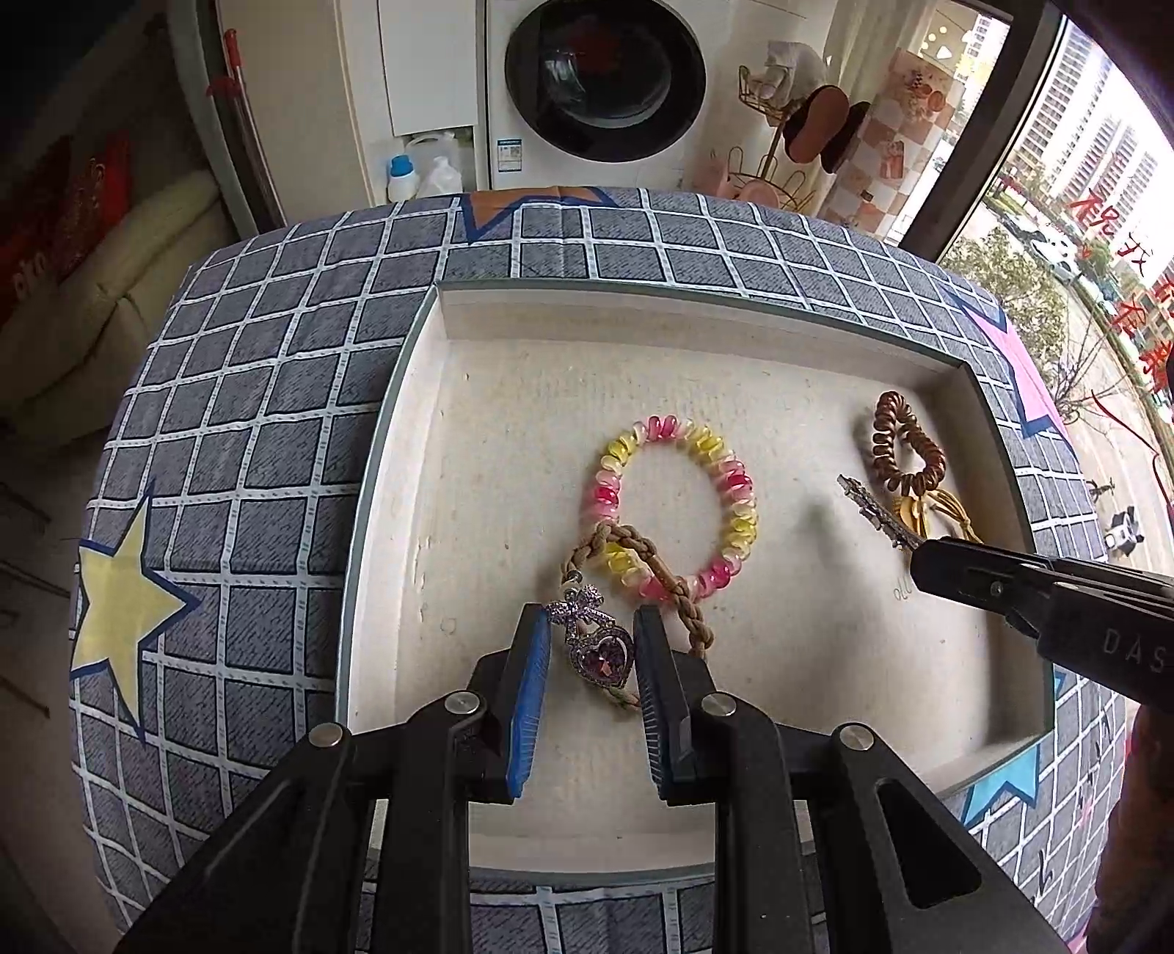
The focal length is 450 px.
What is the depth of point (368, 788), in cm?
6.2
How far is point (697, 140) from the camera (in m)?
0.926
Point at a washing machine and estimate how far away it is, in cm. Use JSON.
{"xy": [617, 117], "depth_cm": 78.7}
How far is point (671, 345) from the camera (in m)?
0.200
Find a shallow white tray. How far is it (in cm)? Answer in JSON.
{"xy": [511, 385], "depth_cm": 18.6}
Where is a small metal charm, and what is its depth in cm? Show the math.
Location: (601, 654)
Edges: (563, 594), (623, 684)
Apparent size = √((623 - 563)² + (684 - 594)²) = 108 px
Real size ≈ 3.3 cm
Distance = focal length · real size / apparent size = 450 · 3.3 / 108 = 13.8 cm
